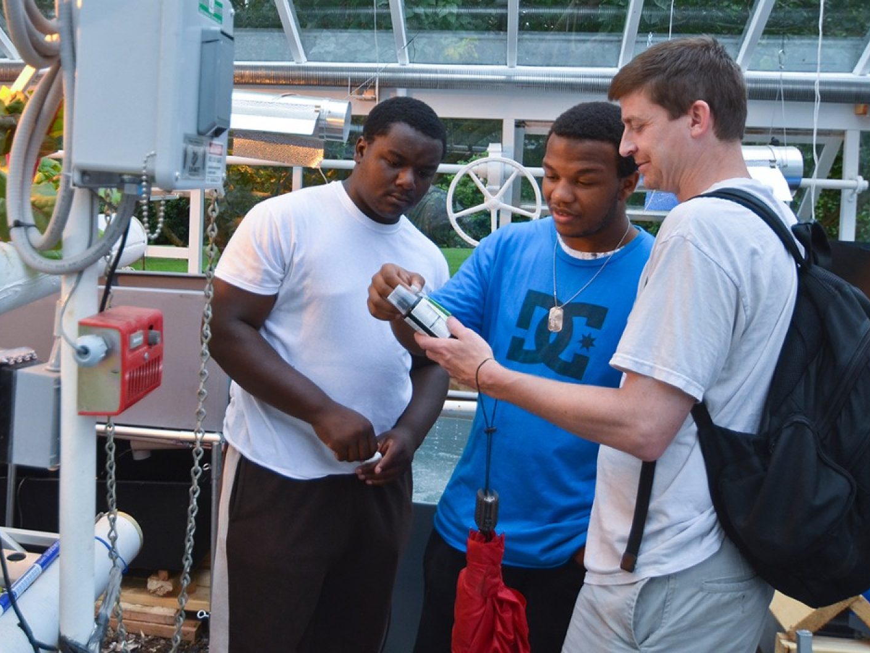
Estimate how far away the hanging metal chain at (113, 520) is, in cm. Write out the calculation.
Edge pixels: (107, 417), (121, 652)
Actual size ≈ 29.4 cm
Apparent size = sqrt((121 - 107)^2 + (652 - 417)^2) = 235 px
Focal length ≈ 1000 px
Depth = focal length * actual size / apparent size = 1000 * 29.4 / 235 = 125.1 cm
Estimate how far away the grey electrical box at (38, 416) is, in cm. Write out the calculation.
Edge pixels: (39, 364), (34, 467)
Actual size ≈ 11.8 cm
Apparent size = sqrt((39 - 34)^2 + (467 - 364)^2) = 103 px
Depth = focal length * actual size / apparent size = 1000 * 11.8 / 103 = 114.6 cm
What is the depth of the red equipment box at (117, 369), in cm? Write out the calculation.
Edge pixels: (119, 305), (119, 414)
Actual size ≈ 12.0 cm
Apparent size = 414 - 305 = 109 px
Depth = focal length * actual size / apparent size = 1000 * 12.0 / 109 = 110.1 cm
